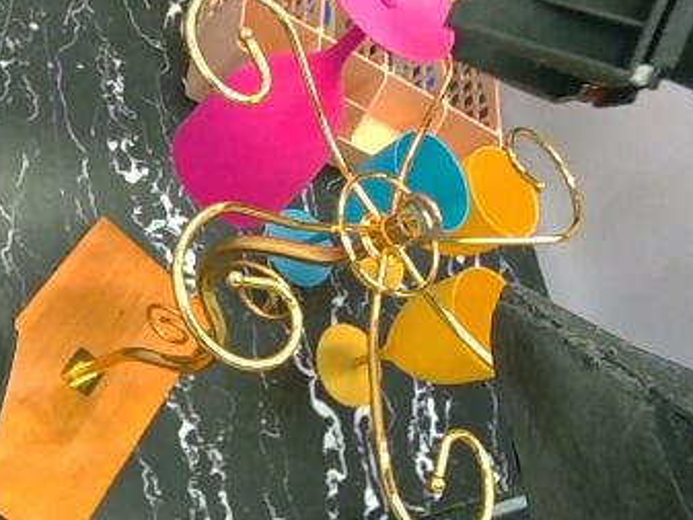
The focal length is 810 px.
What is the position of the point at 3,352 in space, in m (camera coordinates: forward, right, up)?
(0.139, -0.061, -0.017)

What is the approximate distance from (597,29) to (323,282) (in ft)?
1.422

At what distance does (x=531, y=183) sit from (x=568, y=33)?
0.353 metres

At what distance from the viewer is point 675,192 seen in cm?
90.6

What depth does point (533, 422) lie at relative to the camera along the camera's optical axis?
131 millimetres

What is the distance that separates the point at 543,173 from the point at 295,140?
63.1cm

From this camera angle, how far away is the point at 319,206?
77.1 centimetres

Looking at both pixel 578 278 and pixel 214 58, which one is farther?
pixel 578 278

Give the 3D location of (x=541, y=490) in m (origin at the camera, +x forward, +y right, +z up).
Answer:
(0.127, 0.029, -0.034)

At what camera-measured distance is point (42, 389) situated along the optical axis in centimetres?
52.2

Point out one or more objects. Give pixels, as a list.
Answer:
- rack (336, 243)
- glass (253, 140)

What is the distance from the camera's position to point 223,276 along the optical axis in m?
0.408

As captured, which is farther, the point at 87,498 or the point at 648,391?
the point at 87,498

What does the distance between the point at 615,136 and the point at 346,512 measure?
0.540 m

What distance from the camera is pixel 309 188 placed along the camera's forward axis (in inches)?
30.28

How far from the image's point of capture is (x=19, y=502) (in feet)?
1.618

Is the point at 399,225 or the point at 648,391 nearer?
the point at 648,391

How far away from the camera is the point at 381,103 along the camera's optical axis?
799 millimetres
